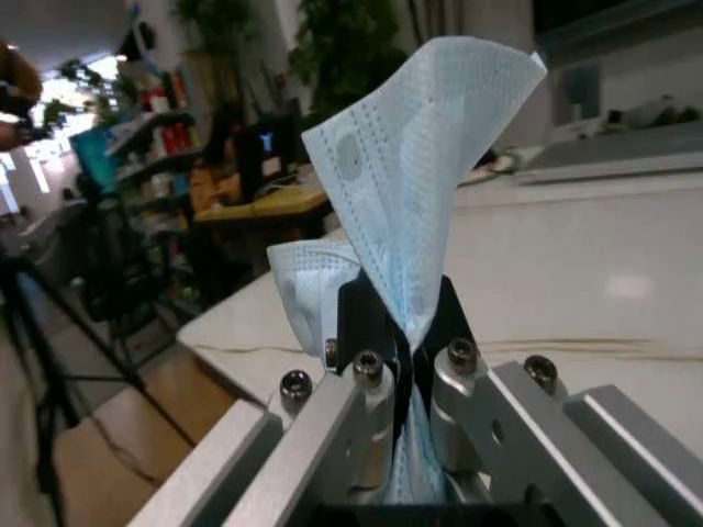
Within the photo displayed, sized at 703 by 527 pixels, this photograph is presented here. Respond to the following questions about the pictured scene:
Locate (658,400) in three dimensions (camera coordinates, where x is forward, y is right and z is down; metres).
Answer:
(0.224, 0.197, 0.064)

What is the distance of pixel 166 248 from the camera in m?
2.723

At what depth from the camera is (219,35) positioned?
3445 millimetres

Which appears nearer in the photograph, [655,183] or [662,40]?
[655,183]

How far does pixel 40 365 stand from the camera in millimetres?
1011

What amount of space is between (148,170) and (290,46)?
132.6 cm

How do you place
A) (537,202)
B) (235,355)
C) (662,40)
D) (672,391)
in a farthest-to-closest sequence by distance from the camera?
(662,40) → (537,202) → (235,355) → (672,391)

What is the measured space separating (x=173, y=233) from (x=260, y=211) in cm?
160.9

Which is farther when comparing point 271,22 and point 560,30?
point 271,22

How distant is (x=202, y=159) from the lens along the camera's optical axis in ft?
6.461

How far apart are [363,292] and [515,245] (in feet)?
1.293

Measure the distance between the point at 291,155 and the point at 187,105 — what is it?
50.08 inches

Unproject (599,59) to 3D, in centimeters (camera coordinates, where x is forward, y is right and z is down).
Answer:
(194.3, 138.0, -85.5)

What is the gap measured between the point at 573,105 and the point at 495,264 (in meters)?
1.621

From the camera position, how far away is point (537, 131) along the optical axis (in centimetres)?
224.1

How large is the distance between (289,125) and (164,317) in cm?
181.2

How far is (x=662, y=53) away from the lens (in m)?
1.765

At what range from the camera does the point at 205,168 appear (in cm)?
196.5

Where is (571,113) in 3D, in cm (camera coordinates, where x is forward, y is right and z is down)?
(167.7, 105.8, -54.5)

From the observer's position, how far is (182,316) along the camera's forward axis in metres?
2.708

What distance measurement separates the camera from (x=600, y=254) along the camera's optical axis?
1.238ft

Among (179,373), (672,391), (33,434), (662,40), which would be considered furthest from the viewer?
(179,373)

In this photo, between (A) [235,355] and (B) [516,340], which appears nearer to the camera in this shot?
(B) [516,340]
